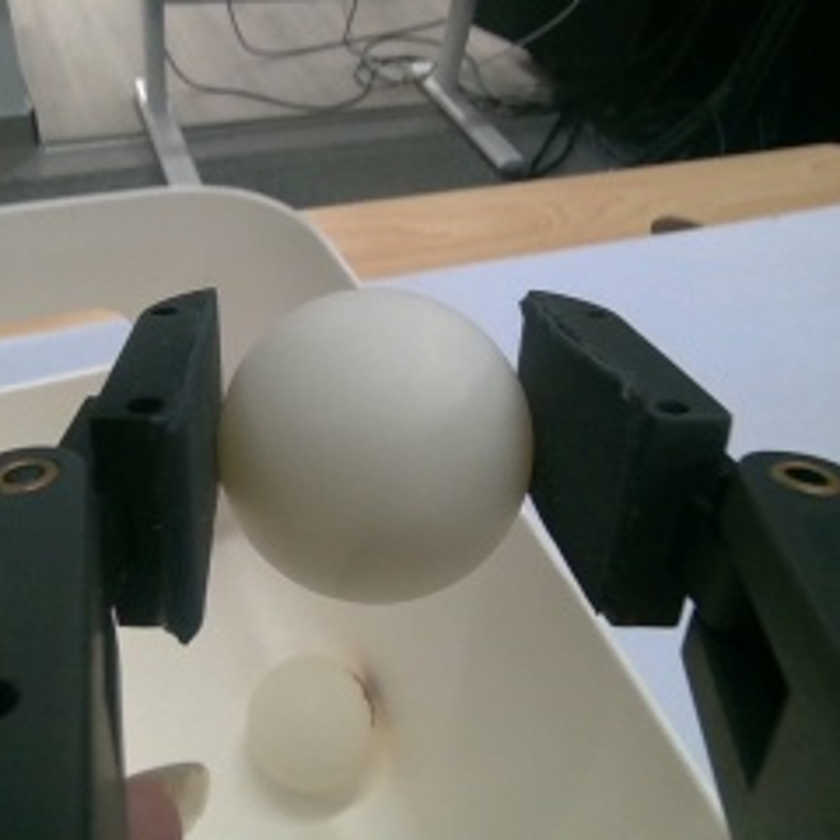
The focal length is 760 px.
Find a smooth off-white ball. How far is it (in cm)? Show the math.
Location: (400, 453)
Edges: (222, 446), (530, 446)
Size in pixels = 530 - 222 = 308 px
Physical size ≈ 4.2 cm
Depth = focal length * physical size / size in pixels = 760 * 4.2 / 308 = 10.4 cm
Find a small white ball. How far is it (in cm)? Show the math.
Location: (309, 726)
Edges: (309, 659), (309, 792)
Size in pixels = 792 - 659 = 133 px
Physical size ≈ 4.3 cm
Depth = focal length * physical size / size in pixels = 760 * 4.3 / 133 = 24.6 cm
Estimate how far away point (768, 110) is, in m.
1.47
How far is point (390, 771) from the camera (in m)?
0.25
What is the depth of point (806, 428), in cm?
38.8
